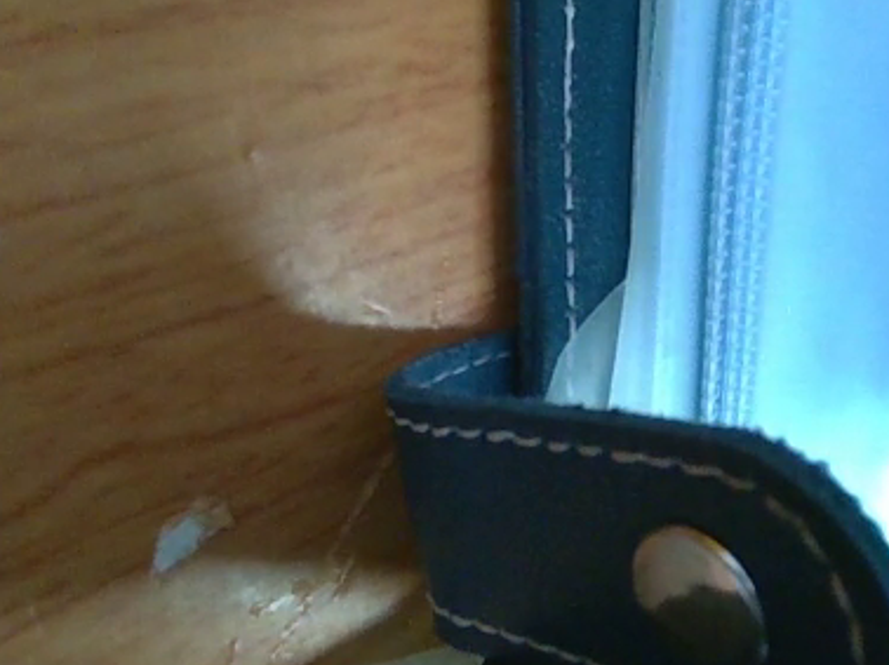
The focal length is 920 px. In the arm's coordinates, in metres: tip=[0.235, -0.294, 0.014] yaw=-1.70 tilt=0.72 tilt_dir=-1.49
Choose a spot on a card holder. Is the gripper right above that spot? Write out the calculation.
Card holder: pixel (535, 499)
Where the gripper would land: (554, 589)
Offset right in the picture ≈ -0.018 m
Offset up in the picture ≈ 0.027 m
Picture right, in the arm's axes = (cos(yaw), sin(yaw)) = (cos(-1.70), sin(-1.70)) = (-0.129, -0.992)
Picture up, in the arm's axes = (-sin(yaw), cos(yaw)) = (0.992, -0.129)
Move = offset right × picture right + offset up × picture up = -0.018 × (-0.129, -0.992) + 0.027 × (0.992, -0.129) = (0.029, 0.014) m
New position = tip + move = (0.235, -0.294) + (0.029, 0.014) = (0.264, -0.280) m
Length of the move = √(0.029² + 0.014²) = 0.032 m
Lined up (within 0.02 m)? 0.032 ≥ 0.02, so no
